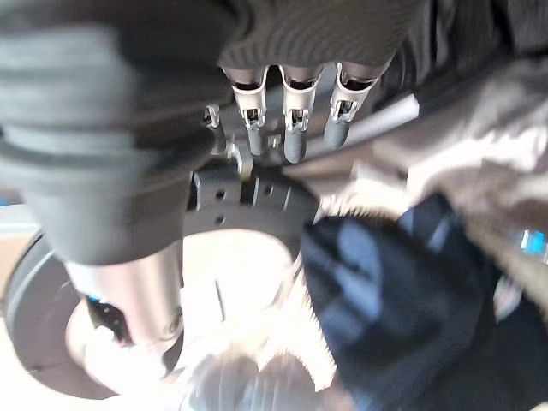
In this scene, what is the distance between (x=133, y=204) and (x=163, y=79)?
25 mm

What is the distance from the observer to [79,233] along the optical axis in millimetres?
57

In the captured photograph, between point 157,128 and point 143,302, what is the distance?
0.048 metres

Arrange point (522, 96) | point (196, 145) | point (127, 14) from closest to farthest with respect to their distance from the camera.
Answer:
point (127, 14) → point (196, 145) → point (522, 96)

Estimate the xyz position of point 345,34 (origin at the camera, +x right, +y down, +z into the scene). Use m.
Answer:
(0.020, -0.043, 0.063)

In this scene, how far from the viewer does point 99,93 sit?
0.042 metres

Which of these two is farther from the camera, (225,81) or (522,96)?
(522,96)

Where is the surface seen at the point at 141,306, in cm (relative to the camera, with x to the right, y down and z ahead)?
(-3.3, 2.4, 7.5)

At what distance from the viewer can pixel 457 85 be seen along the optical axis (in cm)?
19.7

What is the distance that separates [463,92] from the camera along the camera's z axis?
20.0 centimetres

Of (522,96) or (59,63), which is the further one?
(522,96)

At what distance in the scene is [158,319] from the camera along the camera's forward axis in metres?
0.080

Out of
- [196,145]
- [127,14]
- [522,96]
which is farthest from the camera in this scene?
[522,96]

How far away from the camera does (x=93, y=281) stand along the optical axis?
67 mm

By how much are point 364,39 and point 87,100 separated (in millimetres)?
63

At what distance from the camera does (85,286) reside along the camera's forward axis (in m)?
0.068

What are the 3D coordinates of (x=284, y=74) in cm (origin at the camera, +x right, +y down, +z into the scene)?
(1.1, -6.5, 12.3)

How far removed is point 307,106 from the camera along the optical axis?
5.47 inches

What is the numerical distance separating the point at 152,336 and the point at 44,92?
69 mm

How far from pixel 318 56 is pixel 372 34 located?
0.013 meters

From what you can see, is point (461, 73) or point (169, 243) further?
point (461, 73)

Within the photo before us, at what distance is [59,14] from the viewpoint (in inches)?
1.36
